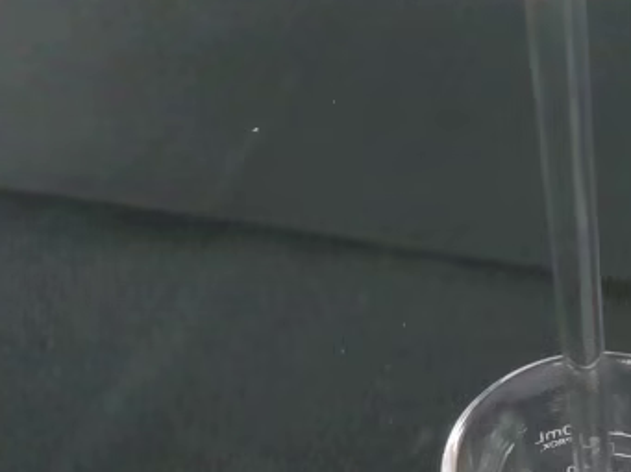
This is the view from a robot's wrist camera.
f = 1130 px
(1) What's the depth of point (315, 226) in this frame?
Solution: 47.3 centimetres
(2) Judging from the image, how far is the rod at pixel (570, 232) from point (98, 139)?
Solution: 23.7 centimetres
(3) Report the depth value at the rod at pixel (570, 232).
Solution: 43.7 centimetres
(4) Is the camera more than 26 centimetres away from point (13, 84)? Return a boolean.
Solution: True
